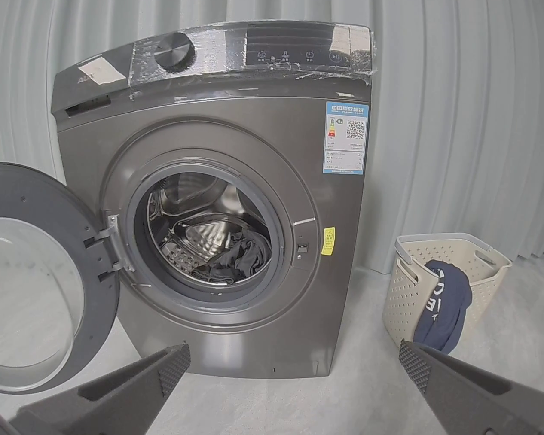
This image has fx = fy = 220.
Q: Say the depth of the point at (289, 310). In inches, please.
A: 17.6 inches
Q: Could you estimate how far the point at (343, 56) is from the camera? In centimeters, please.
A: 27.1 centimeters
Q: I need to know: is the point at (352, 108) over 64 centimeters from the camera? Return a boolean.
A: False
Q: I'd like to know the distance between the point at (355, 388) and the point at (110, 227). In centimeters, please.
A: 75.5 centimeters
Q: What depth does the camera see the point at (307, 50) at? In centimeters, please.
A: 27.4 centimeters
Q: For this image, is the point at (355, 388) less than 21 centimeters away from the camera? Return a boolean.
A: False
